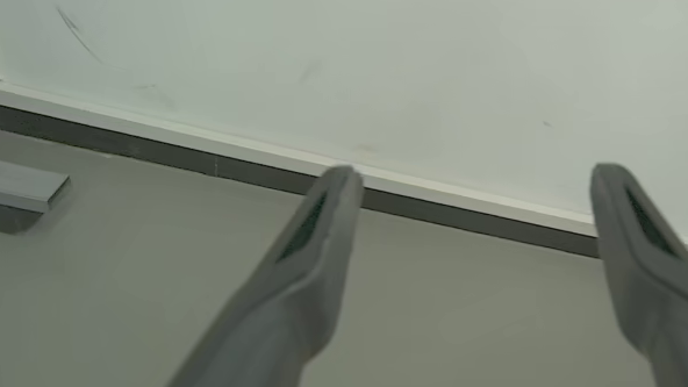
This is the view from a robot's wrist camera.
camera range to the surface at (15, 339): 61.4 centimetres
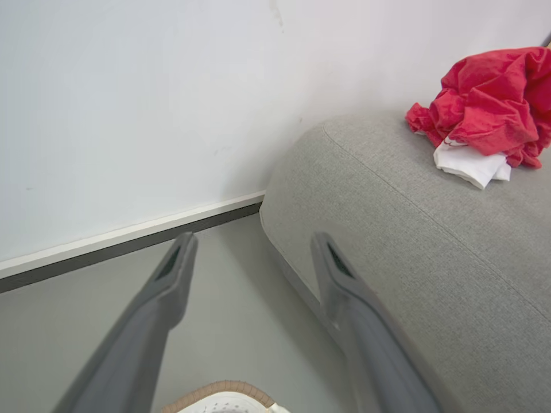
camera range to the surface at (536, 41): 112.5 centimetres
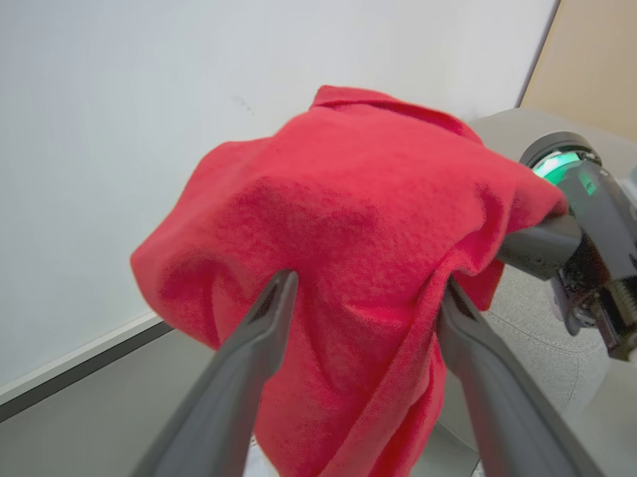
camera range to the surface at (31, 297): 50.2 centimetres
